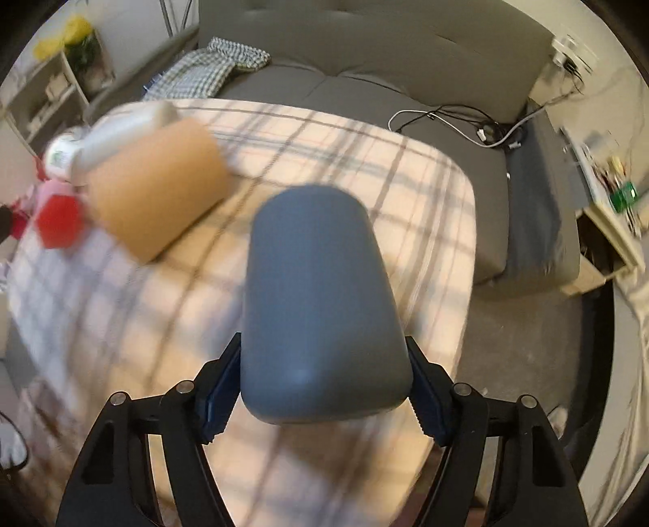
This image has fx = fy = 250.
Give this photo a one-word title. Tabletop
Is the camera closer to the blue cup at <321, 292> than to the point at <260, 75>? Yep.
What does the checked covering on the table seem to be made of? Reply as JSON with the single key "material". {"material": "fabric"}
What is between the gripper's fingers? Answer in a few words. A smooth grey-blue cylinder
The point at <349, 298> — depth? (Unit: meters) 0.087
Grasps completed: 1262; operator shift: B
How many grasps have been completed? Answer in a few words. 1262 grasps
